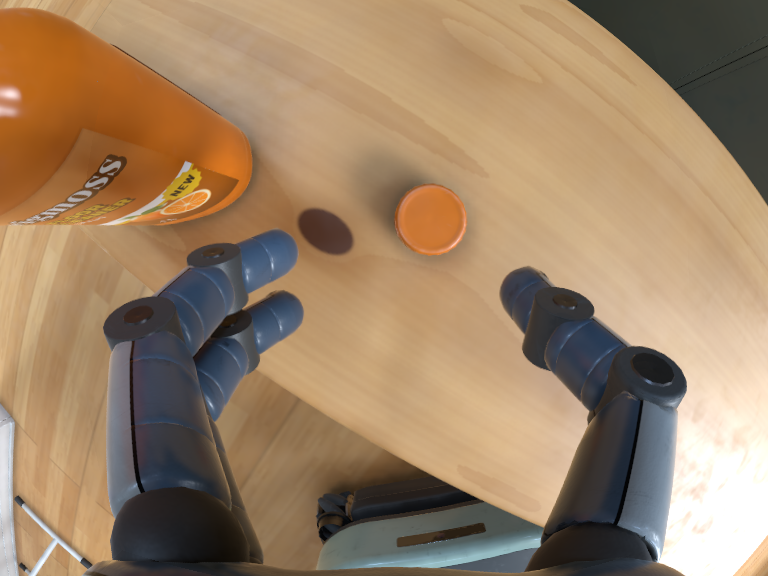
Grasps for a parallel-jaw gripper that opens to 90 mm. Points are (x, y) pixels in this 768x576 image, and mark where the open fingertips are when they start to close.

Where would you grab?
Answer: [[403, 173], [452, 267]]

